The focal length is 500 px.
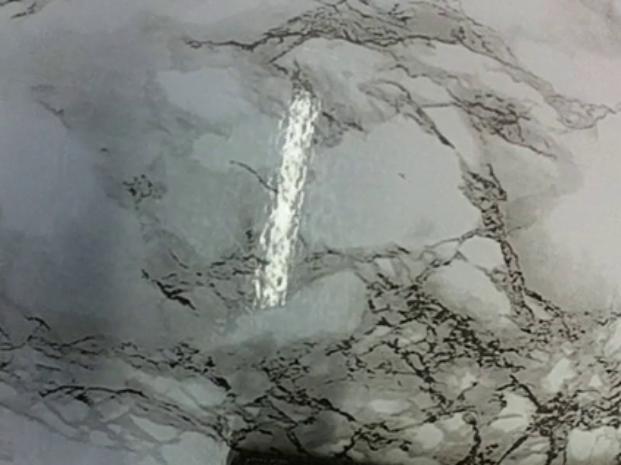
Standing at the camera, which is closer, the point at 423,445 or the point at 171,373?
the point at 171,373

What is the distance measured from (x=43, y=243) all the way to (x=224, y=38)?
0.245 feet

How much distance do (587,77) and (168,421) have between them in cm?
19.0

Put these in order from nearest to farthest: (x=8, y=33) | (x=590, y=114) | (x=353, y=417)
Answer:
(x=8, y=33) → (x=353, y=417) → (x=590, y=114)

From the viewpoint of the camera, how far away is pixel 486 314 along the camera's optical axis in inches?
6.13

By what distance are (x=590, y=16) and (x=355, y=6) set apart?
10.4 cm

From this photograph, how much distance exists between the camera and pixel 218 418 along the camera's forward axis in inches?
5.28

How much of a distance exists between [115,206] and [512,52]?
0.14 metres

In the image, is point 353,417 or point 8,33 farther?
point 353,417

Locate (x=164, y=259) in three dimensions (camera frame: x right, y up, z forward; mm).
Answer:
(-39, -7, 129)

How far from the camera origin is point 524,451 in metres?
0.16

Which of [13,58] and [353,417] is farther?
[353,417]

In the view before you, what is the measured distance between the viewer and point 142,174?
0.13 metres

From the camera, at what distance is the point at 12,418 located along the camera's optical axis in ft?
0.39

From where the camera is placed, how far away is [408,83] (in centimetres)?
14.6

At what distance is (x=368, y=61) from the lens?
142 mm

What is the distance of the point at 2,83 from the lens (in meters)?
0.12

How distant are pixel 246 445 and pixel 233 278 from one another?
0.164 feet

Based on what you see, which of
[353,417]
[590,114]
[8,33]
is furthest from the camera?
[590,114]

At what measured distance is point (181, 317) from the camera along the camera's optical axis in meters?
0.13

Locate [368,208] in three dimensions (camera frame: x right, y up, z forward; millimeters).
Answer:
(17, 7, 143)

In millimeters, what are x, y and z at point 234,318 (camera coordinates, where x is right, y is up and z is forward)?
(-21, -24, 134)
